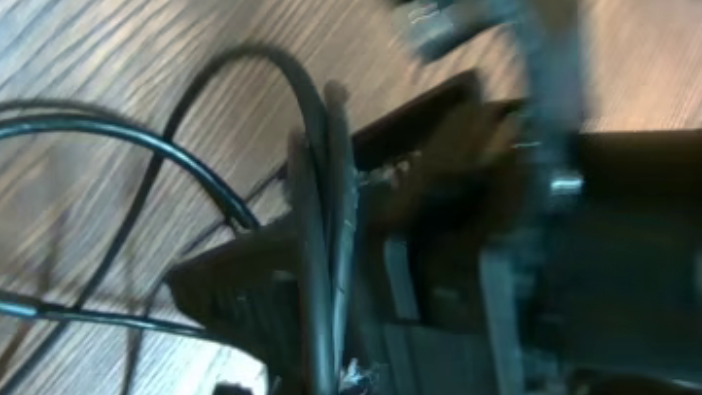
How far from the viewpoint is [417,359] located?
5.10 inches

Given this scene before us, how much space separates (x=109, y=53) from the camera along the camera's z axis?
264mm

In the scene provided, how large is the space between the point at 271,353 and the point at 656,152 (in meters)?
0.105

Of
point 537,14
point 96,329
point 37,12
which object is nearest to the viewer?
point 537,14

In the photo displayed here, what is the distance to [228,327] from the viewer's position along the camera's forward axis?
172 millimetres

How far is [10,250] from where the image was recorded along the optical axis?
0.250m

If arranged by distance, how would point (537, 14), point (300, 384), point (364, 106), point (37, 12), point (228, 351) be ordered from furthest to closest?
point (364, 106) → point (228, 351) → point (37, 12) → point (537, 14) → point (300, 384)

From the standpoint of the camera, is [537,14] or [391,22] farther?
[391,22]

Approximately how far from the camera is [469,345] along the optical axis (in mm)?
122

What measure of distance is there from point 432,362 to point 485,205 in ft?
0.110

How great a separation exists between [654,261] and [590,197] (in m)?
0.017

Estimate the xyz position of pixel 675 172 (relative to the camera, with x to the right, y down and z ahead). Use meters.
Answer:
(0.065, -0.005, 0.128)

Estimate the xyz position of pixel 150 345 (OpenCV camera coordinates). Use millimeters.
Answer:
(-91, 67, 284)

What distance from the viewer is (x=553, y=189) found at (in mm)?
131

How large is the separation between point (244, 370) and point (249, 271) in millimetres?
169

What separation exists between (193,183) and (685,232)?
0.214 meters

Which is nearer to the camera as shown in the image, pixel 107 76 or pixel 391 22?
pixel 107 76

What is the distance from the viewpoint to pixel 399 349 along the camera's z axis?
13.1 centimetres

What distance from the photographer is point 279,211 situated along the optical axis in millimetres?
313

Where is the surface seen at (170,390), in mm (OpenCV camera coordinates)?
(-84, 89, 290)

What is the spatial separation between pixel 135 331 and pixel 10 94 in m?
0.114

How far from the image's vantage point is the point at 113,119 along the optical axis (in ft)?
0.874

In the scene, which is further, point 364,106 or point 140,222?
point 364,106
